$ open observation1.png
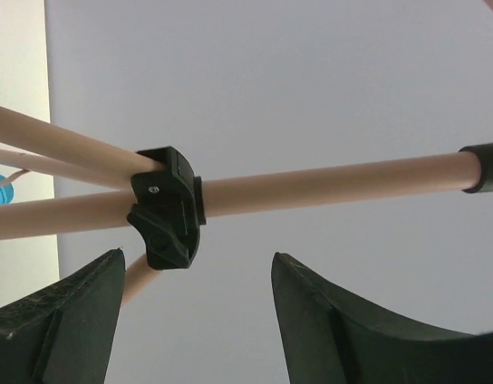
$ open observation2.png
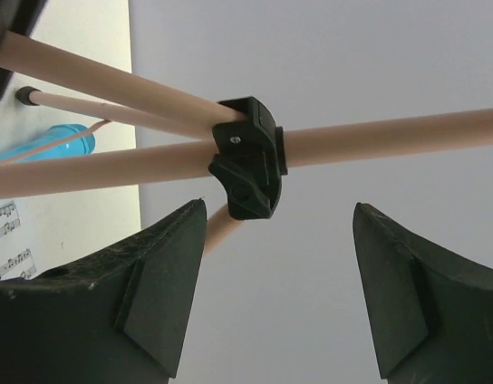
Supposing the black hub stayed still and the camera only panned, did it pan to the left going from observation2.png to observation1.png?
no
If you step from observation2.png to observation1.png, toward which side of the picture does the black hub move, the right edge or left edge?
left edge
